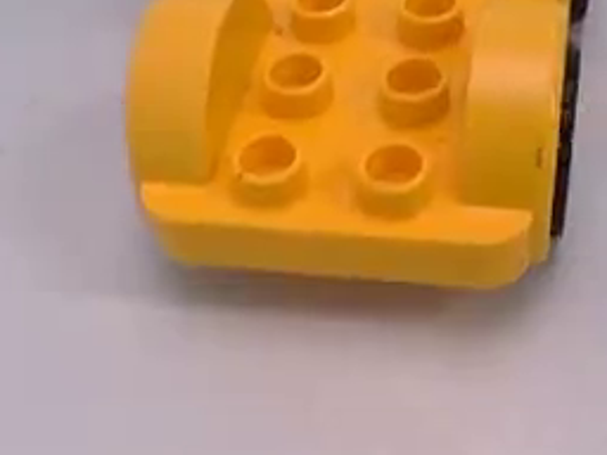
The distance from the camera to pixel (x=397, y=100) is 4.8 inches.
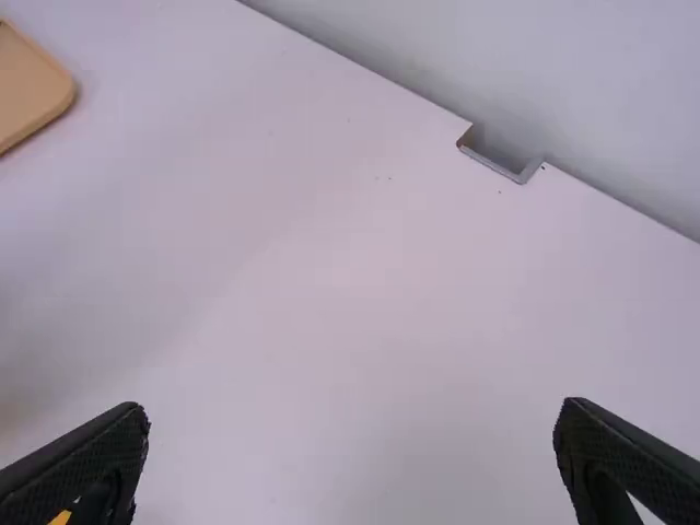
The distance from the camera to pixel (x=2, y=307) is 12.3 inches.
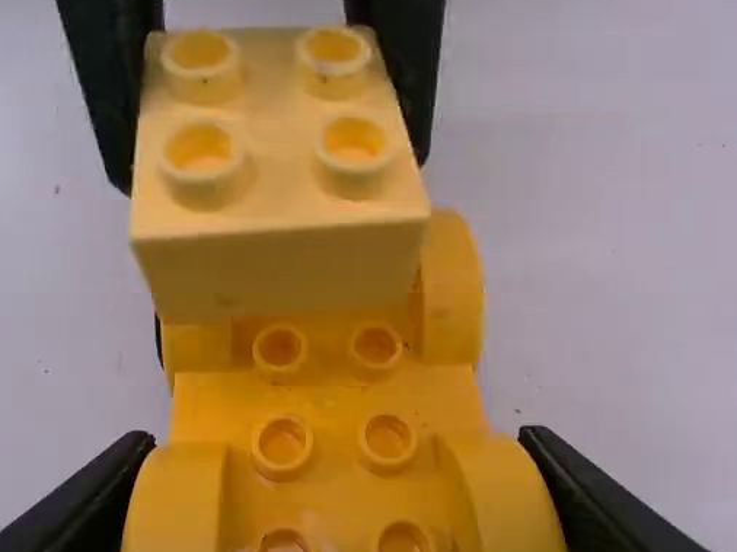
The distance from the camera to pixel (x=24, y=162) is 6.1 inches.
